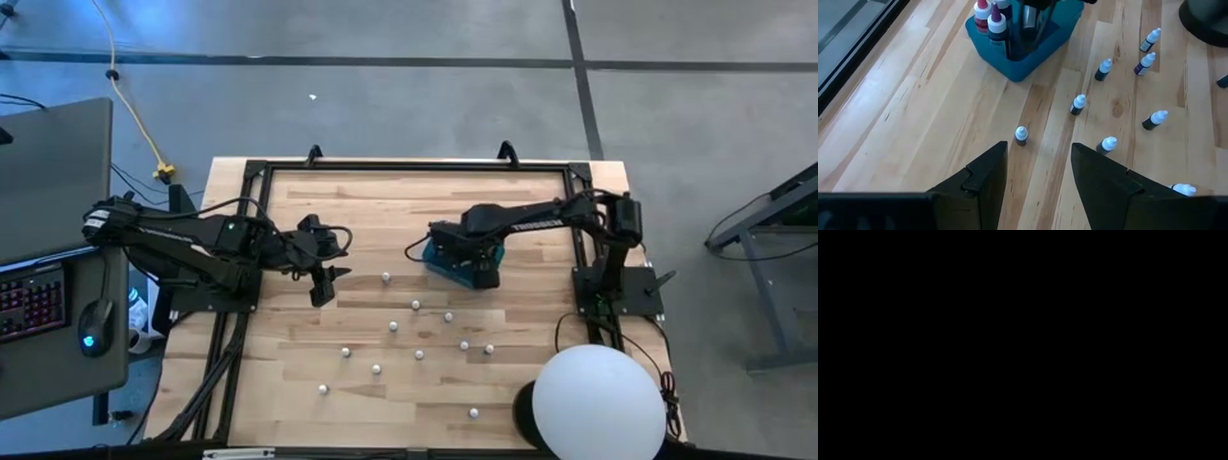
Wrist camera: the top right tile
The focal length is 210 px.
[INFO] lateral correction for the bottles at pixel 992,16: left by 5.7 cm
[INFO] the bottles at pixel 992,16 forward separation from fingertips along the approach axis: 22.8 cm
